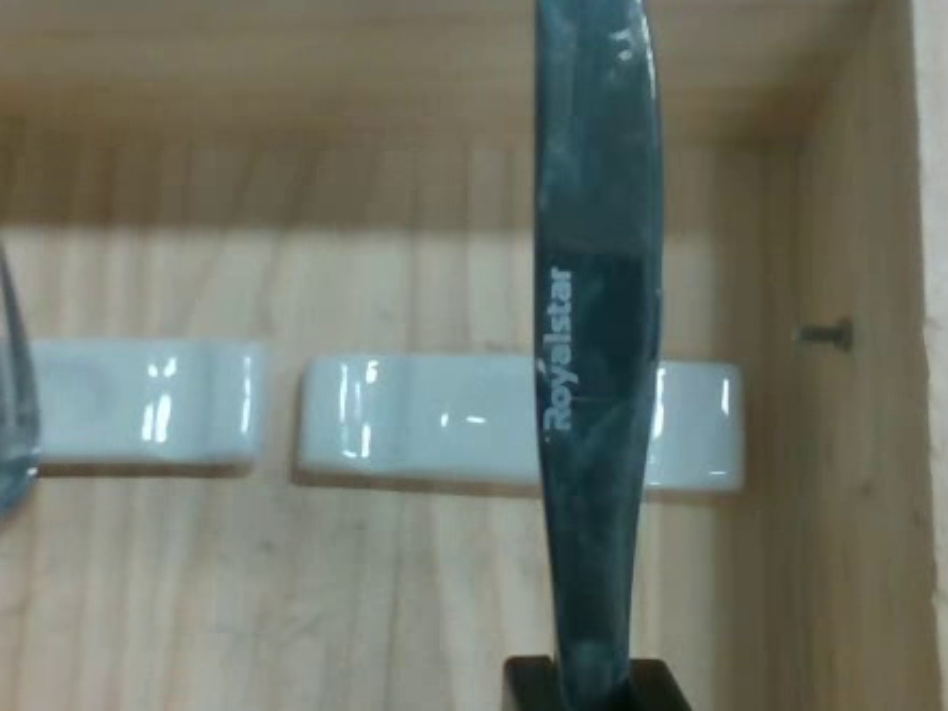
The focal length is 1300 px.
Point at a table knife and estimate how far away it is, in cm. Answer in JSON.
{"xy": [595, 410], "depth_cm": 16.8}
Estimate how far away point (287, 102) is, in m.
0.333
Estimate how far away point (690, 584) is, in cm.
32.0
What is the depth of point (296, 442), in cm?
33.4
